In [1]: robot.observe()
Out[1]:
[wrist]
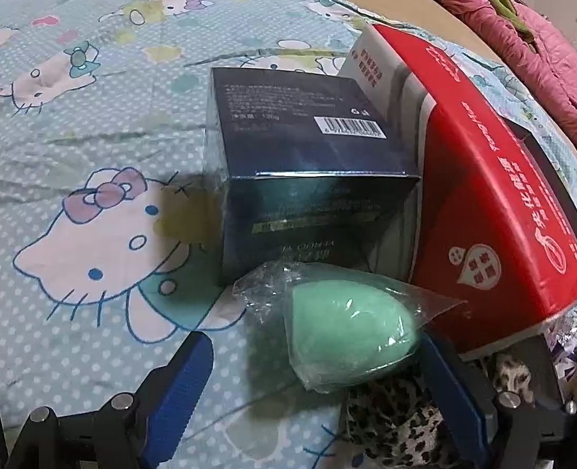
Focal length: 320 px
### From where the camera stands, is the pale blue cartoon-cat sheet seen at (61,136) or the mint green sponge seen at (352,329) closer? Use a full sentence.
Measured from the camera, the closer of the pale blue cartoon-cat sheet seen at (61,136) and the mint green sponge seen at (352,329) is the mint green sponge.

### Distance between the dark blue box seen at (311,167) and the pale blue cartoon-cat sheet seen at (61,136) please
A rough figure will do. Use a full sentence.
The Euclidean distance from the dark blue box seen at (311,167) to the pale blue cartoon-cat sheet seen at (61,136) measures 0.15 m.

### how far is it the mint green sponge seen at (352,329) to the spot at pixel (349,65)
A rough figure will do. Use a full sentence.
The mint green sponge seen at (352,329) and the spot at pixel (349,65) are 0.15 m apart.

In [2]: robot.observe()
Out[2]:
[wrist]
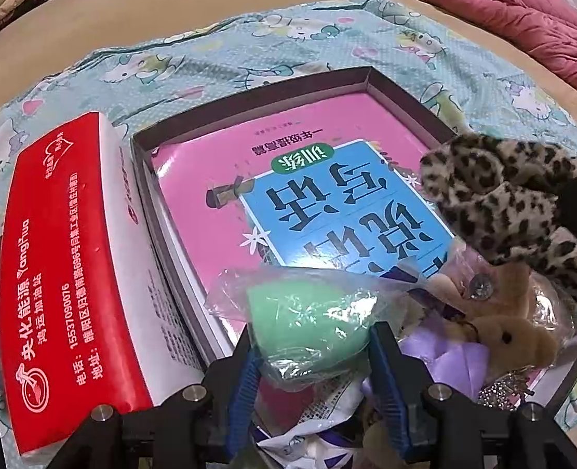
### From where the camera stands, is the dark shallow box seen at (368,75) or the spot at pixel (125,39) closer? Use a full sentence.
Of the dark shallow box seen at (368,75) and the spot at pixel (125,39), the shallower in depth is the dark shallow box seen at (368,75).

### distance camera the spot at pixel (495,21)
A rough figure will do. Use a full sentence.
The spot at pixel (495,21) has a depth from the camera of 0.44 m.

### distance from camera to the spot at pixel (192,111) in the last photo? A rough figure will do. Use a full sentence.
The distance between the camera and the spot at pixel (192,111) in the last photo comes out to 0.23 m.

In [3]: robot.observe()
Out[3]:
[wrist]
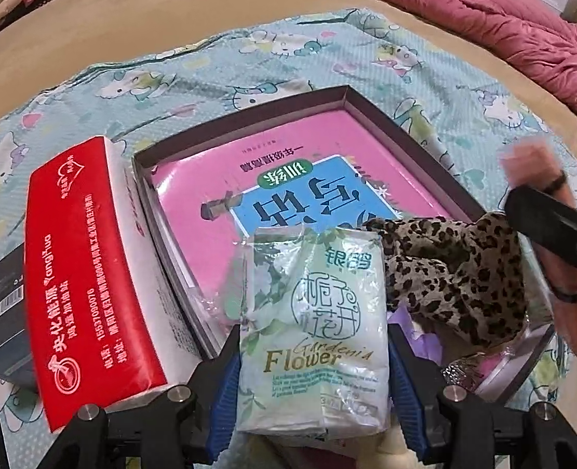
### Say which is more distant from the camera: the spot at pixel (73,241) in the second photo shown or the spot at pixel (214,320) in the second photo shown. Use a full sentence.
Ranking the spot at pixel (73,241) in the second photo shown and the spot at pixel (214,320) in the second photo shown by depth, the farther comes out as the spot at pixel (214,320) in the second photo shown.

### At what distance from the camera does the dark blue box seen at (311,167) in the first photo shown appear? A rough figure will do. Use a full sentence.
The scene depth at the dark blue box seen at (311,167) in the first photo shown is 0.10 m.

